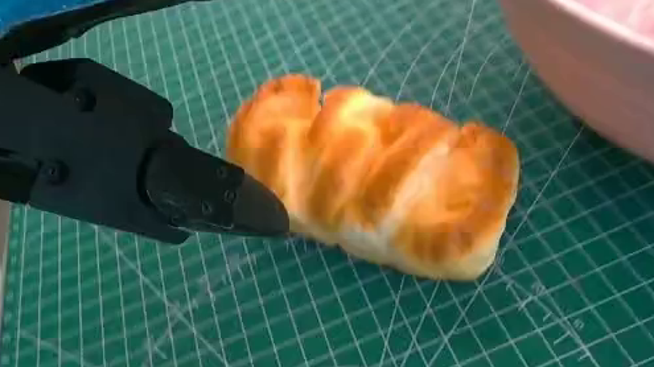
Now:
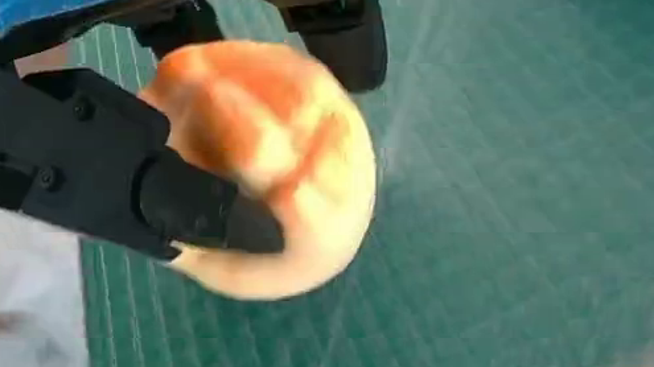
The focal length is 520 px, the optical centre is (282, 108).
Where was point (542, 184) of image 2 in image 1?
out of view
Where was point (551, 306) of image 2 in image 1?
out of view
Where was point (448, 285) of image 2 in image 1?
out of view
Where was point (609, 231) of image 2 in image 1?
out of view
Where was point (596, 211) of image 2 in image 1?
out of view
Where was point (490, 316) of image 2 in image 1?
out of view
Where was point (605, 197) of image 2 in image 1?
out of view
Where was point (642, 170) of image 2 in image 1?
out of view
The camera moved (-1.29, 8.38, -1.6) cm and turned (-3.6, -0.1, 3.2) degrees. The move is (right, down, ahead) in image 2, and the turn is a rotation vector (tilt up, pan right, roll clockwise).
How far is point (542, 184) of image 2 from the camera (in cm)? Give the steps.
In image 1: out of view, so can't triangulate
Depth ≈ 16.6 cm
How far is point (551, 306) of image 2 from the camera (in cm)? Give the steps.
In image 1: out of view, so can't triangulate
Depth ≈ 14.5 cm
